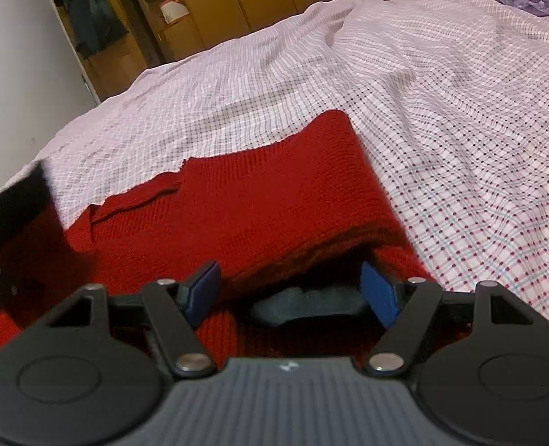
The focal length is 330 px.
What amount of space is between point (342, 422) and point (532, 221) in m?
0.157

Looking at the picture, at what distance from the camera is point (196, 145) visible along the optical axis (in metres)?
0.398

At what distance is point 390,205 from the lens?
18.5 centimetres

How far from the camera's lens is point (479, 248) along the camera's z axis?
0.139 metres

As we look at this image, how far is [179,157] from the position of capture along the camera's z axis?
1.289 feet

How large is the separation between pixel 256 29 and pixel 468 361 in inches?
107.21

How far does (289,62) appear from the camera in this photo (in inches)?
20.09

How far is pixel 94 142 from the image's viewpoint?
2.297 ft

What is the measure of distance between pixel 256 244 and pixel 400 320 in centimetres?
10.9

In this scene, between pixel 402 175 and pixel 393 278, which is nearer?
pixel 393 278

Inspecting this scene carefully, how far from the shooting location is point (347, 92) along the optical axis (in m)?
0.335

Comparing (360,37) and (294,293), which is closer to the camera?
(294,293)

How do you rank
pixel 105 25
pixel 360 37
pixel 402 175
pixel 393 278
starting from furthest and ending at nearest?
pixel 105 25, pixel 360 37, pixel 402 175, pixel 393 278

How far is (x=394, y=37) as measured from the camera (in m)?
0.441

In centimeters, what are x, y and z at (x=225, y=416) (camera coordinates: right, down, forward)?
(-0.8, 3.1, 4.6)

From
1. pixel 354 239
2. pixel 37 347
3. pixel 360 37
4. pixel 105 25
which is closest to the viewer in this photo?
pixel 37 347

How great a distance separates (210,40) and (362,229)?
270.7 centimetres

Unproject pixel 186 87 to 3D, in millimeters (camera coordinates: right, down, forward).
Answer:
(-214, -318, 722)

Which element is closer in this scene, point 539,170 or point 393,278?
point 393,278

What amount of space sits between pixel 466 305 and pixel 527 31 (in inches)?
17.65

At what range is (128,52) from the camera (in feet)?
8.667

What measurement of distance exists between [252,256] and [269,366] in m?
0.110

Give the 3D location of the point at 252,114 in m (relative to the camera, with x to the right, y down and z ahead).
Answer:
(-0.028, -0.138, 0.405)
